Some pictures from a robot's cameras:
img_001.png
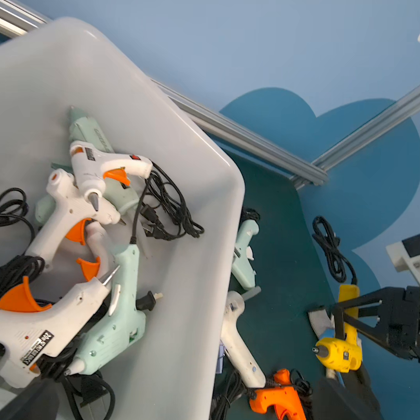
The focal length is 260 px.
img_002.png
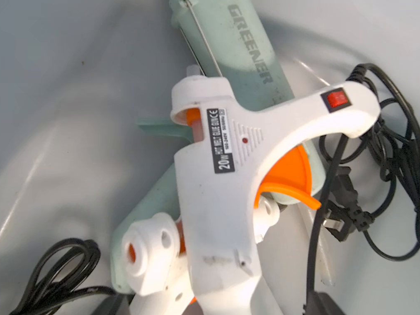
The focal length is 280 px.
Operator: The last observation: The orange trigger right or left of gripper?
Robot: right
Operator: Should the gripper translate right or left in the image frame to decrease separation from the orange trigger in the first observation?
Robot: left
